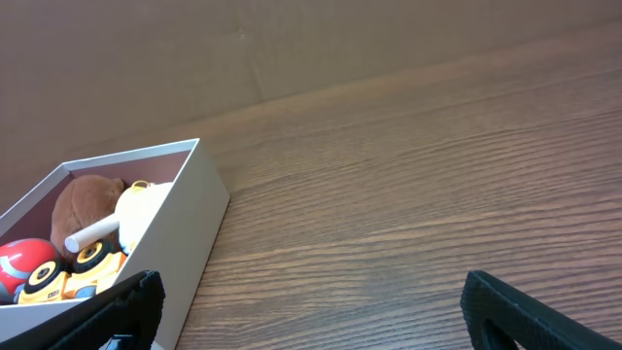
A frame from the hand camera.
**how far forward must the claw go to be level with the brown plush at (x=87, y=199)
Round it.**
Approx. 21 cm.

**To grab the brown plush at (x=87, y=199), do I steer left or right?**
Left.

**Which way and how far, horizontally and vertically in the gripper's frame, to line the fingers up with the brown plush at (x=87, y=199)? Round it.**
23 cm to the left / 9 cm down.

